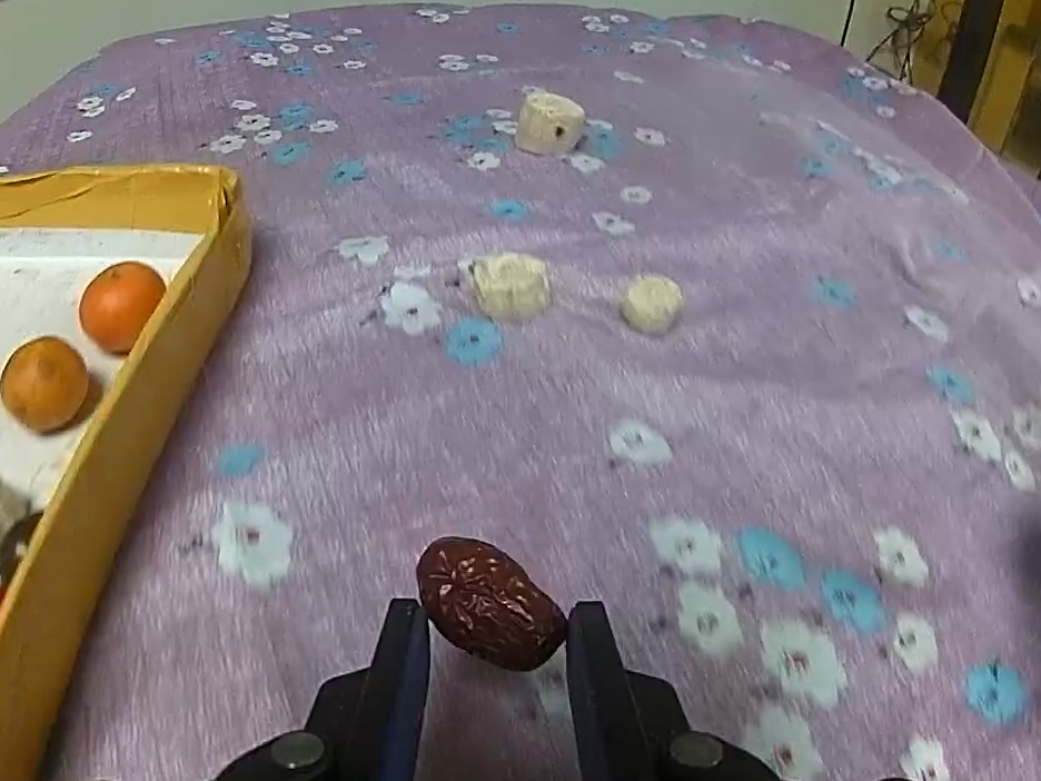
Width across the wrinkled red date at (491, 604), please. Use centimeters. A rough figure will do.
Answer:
roughly 2 centimeters
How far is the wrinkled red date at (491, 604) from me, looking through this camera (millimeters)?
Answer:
roughly 114 millimeters
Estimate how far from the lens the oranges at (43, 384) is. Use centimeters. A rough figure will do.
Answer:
roughly 18 centimeters
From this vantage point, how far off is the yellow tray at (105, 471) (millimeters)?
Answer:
roughly 151 millimeters
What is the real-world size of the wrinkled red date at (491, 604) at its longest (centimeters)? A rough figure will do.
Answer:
roughly 3 centimeters
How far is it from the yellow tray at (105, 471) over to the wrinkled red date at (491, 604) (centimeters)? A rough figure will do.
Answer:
roughly 11 centimeters
